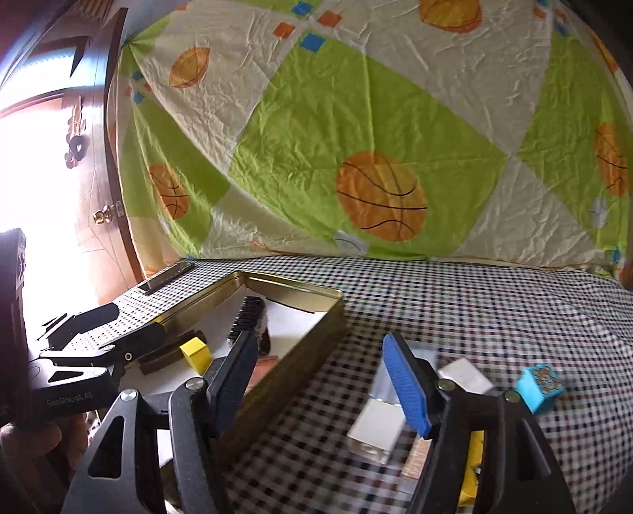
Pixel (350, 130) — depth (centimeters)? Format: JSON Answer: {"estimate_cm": 35.0}
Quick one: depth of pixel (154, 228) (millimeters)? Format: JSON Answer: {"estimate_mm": 619}
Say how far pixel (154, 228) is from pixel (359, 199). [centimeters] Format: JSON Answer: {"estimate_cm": 62.1}
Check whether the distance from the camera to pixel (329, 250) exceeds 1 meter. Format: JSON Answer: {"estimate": false}
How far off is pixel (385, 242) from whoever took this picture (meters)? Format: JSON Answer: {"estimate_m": 0.428}
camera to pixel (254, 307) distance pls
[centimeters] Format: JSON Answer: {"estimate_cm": 27.8}
